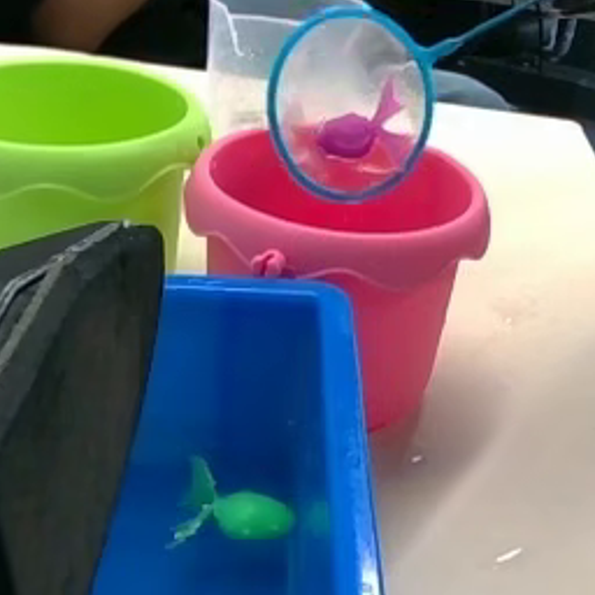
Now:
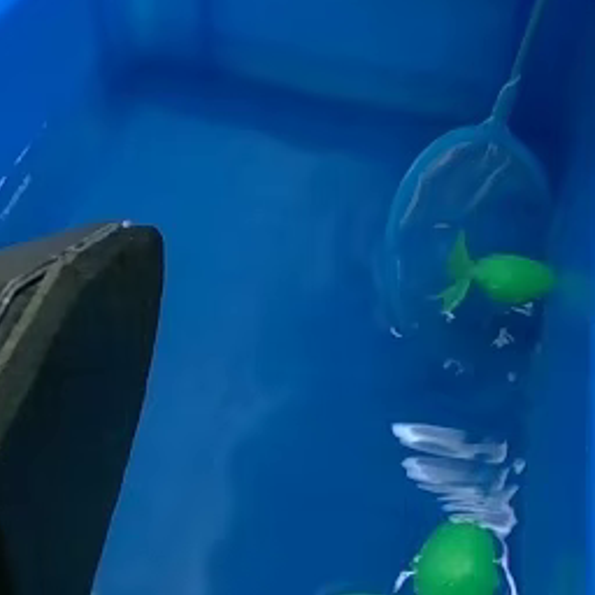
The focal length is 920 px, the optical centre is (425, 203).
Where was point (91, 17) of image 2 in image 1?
out of view
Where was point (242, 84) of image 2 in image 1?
out of view
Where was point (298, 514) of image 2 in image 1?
out of view
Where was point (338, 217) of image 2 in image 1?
out of view
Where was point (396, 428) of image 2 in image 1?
out of view
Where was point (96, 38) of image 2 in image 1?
out of view
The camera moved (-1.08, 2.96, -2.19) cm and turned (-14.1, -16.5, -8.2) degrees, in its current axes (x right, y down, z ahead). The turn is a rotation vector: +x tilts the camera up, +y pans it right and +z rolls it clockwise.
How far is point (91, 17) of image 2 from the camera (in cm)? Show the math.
Match in image 1: out of view, so can't triangulate
Depth by eye ≈ 30.8 cm
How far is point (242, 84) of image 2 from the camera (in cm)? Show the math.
Match in image 1: out of view, so can't triangulate
Depth by eye ≈ 34.2 cm
